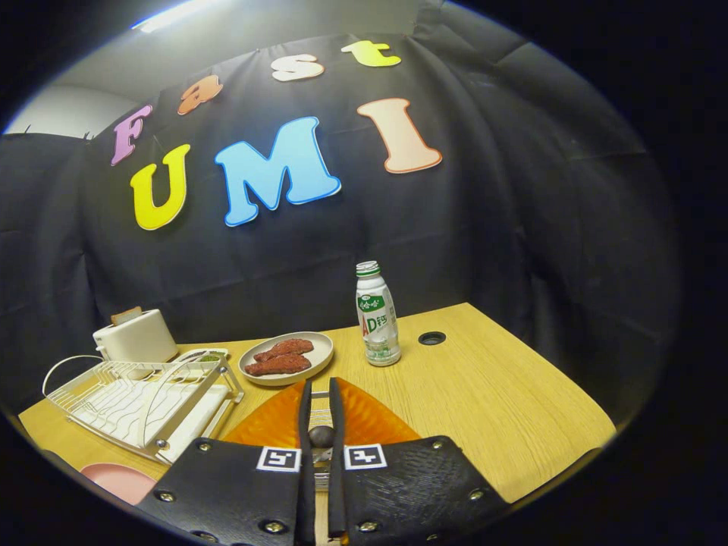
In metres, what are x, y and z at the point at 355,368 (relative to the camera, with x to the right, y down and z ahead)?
(-0.011, 0.198, 0.423)

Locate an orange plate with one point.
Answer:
(369, 418)

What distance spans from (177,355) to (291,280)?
0.449 m

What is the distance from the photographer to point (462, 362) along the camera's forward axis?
370mm

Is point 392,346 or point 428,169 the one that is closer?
point 392,346

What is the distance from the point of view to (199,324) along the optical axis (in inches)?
25.62

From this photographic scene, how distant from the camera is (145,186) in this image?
0.578 m

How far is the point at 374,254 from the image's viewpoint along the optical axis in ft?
2.100

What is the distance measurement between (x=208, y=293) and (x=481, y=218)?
2.736 feet

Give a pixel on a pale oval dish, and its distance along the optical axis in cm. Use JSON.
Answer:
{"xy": [316, 350], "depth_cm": 49.7}

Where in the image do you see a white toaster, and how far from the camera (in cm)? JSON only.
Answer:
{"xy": [136, 337], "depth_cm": 40.3}

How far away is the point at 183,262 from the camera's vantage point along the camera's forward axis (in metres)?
0.624

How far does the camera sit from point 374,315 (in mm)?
390

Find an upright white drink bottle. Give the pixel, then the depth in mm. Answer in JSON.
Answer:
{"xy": [379, 315], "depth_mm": 390}

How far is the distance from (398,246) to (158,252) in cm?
75.6

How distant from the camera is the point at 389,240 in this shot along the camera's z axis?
636 mm

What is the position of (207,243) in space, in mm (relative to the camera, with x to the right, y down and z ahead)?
(-456, -105, 625)

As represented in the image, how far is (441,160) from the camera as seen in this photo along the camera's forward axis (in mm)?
610

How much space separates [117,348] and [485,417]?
727mm

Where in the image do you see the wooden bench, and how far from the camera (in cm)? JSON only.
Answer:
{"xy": [499, 394], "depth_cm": 25.5}

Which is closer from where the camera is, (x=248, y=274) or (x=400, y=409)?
(x=400, y=409)

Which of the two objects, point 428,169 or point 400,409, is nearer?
point 400,409

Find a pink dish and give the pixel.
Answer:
(119, 479)
